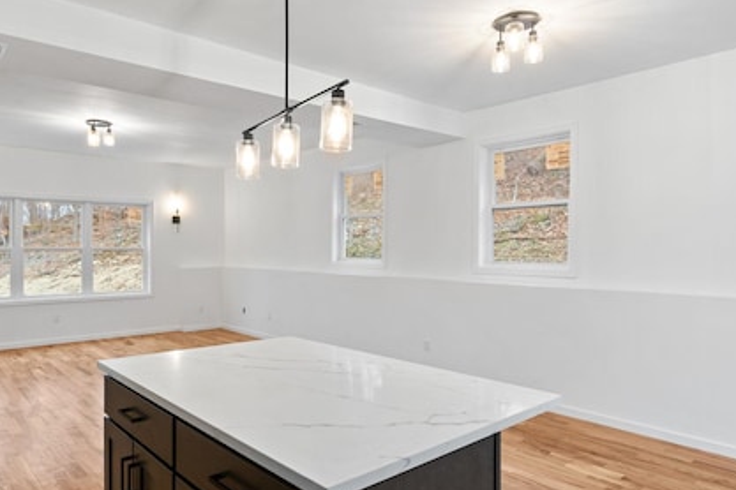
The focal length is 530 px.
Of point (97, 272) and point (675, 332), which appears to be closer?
point (675, 332)

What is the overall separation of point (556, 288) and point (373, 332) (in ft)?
6.87

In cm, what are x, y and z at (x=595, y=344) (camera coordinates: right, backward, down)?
(165, -402, 74)

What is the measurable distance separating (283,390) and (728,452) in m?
3.19

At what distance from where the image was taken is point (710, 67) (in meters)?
3.60

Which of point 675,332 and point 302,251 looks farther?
point 302,251

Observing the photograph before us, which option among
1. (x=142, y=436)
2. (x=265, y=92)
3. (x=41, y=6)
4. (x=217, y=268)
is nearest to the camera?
(x=142, y=436)

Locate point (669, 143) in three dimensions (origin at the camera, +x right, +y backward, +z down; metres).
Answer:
(2.02, -3.76, -0.68)

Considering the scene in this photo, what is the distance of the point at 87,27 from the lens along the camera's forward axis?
2621 millimetres

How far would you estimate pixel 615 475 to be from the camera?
3139 mm

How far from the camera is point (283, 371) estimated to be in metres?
1.88

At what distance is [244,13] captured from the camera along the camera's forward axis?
274cm

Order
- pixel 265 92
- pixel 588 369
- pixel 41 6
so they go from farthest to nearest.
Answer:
pixel 588 369
pixel 265 92
pixel 41 6

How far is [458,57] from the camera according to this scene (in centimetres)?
348

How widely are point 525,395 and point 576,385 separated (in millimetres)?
2785

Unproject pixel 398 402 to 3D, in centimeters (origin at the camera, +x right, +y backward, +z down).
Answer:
(8, -154, 46)

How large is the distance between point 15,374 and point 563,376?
5.13 meters

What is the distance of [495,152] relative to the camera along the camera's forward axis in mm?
4831

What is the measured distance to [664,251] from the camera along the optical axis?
12.4ft

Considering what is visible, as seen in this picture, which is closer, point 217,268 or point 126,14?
point 126,14

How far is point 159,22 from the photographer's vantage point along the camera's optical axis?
2.81 meters

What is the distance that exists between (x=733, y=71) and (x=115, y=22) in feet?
12.1

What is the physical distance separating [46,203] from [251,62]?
4846 mm
